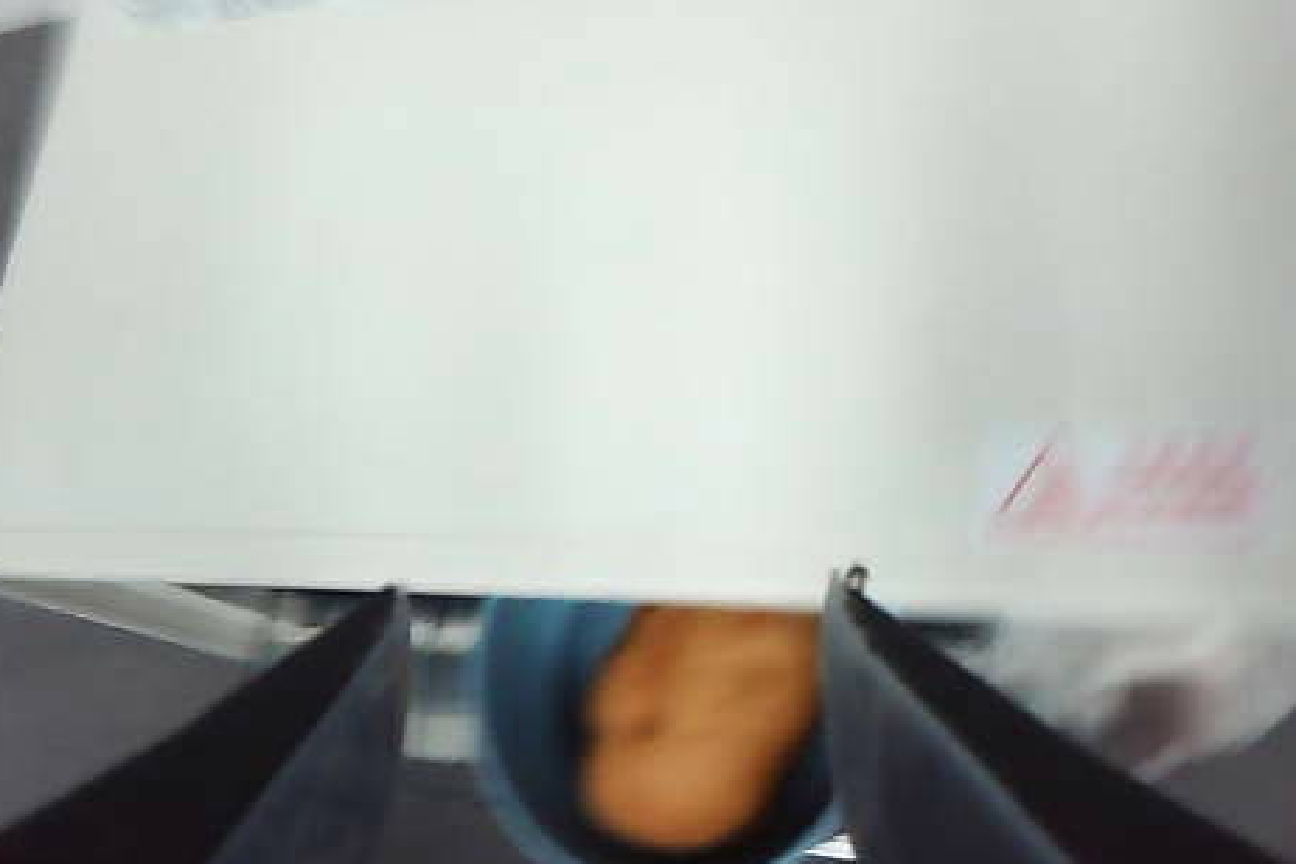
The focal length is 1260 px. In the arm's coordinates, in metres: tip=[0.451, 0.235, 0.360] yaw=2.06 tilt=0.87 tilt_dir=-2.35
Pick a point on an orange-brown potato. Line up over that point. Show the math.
Orange-brown potato: at (691, 725)
Spot straight below the gripper: (857, 789)
Offset right in the picture ≈ -0.053 m
Offset up in the picture ≈ 0.026 m
Picture right, in the arm's axes = (cos(yaw), sin(yaw)) = (cos(2.06), sin(2.06)) = (-0.470, 0.883)
Picture up, in the arm's axes = (-sin(yaw), cos(yaw)) = (-0.883, -0.470)
Move = offset right × picture right + offset up × picture up = -0.053 × (-0.470, 0.883) + 0.026 × (-0.883, -0.470) = (0.002, -0.059) m
Goal = tip + move = (0.451, 0.235) + (0.002, -0.059) = (0.453, 0.176) m
Distance to move = √(0.002² + (-0.059)²) = 0.059 m
Lined up before the move (within 0.02 m)? 0.059 ≥ 0.02, so no
